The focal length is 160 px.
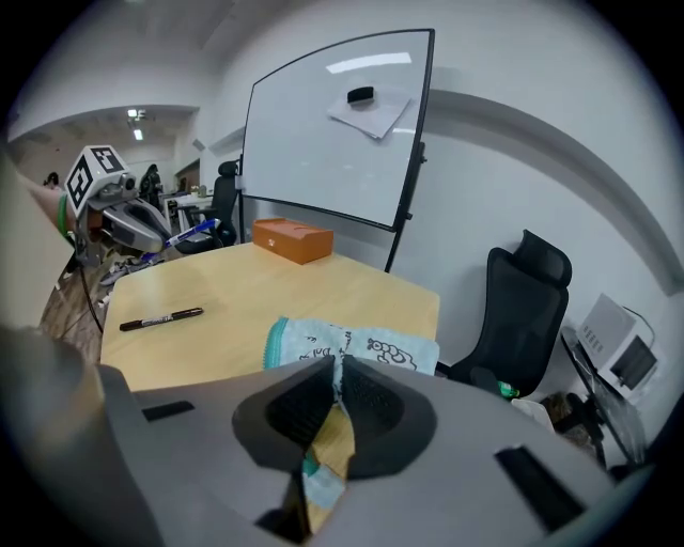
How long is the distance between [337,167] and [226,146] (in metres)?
1.96

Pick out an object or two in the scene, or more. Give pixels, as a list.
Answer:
- pencil pouch (358, 346)

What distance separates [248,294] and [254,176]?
1.01m

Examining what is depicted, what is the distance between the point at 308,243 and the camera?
1.362ft

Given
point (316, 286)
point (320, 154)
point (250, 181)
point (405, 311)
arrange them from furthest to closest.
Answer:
1. point (250, 181)
2. point (320, 154)
3. point (316, 286)
4. point (405, 311)

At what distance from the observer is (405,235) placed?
0.82 meters

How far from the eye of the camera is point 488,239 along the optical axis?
0.59m

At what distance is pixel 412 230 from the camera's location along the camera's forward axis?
0.79 m

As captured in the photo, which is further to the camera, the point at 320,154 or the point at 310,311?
the point at 320,154

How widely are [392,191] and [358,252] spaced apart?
1.678ft

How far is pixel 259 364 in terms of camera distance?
0.530 feet

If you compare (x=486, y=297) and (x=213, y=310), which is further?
(x=486, y=297)

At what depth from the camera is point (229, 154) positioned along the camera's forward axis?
143.5 cm

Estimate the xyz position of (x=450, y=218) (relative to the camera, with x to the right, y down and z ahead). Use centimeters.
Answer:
(52.9, -28.3, 66.3)

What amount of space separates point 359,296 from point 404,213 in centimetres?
38.0

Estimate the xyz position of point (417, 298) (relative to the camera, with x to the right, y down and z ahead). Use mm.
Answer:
(180, 50, 355)

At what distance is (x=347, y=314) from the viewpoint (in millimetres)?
271

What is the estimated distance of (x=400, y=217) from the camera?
540mm
